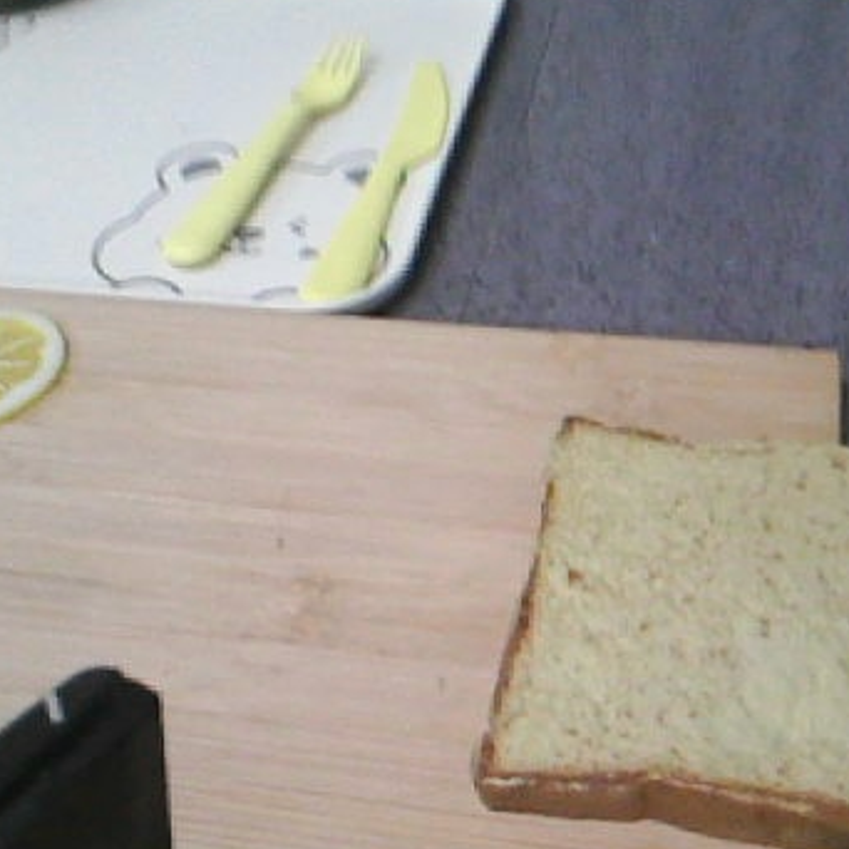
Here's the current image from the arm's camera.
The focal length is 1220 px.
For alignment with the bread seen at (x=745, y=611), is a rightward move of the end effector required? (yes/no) Yes.
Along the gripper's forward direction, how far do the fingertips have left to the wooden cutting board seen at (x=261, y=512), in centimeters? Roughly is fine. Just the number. 23
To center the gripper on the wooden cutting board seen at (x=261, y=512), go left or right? left
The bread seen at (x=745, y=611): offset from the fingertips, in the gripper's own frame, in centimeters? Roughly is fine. 5 right / 9 down / 18 forward
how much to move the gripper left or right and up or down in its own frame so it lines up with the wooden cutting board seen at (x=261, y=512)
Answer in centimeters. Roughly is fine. 8 left / 8 down
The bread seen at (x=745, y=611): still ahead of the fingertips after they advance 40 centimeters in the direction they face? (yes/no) No.
